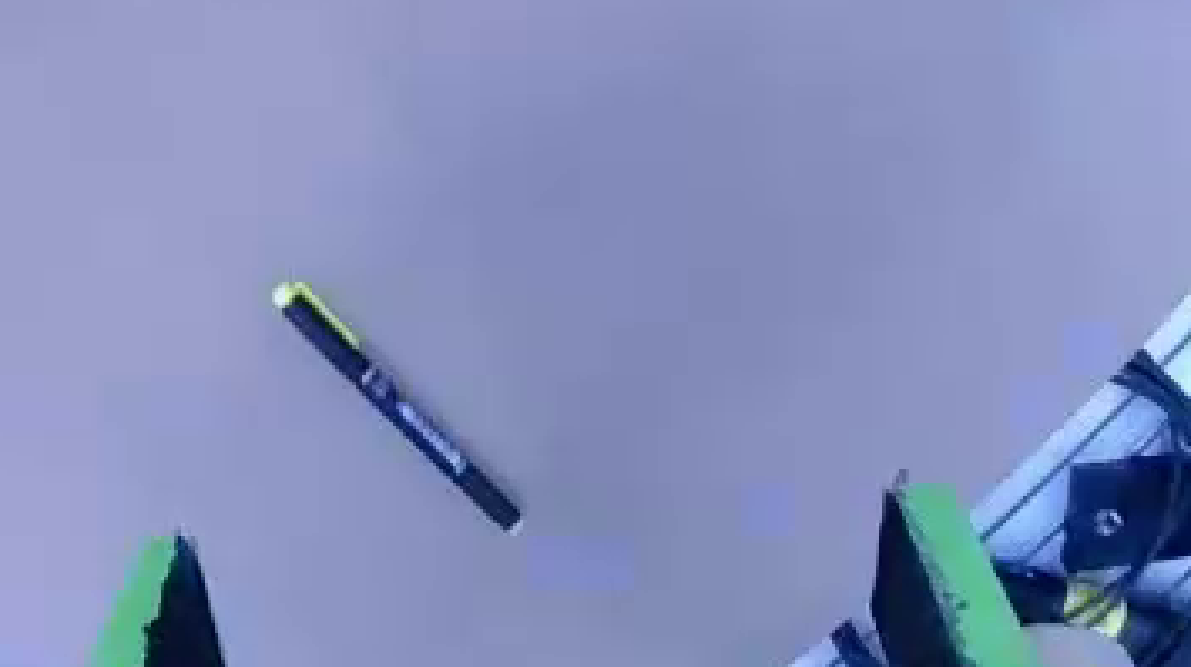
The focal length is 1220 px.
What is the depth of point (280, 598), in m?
0.497
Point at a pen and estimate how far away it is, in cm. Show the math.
Location: (397, 407)
Edges: (280, 285), (520, 525)
Size in the image = √((520 - 280)² + (525 - 285)²) = 339 px
Actual size ≈ 13.4 cm
Distance = focal length · actual size / size in the image = 1220 · 13.4 / 339 = 48.2 cm
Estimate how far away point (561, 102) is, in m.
0.439
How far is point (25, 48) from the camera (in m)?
0.469
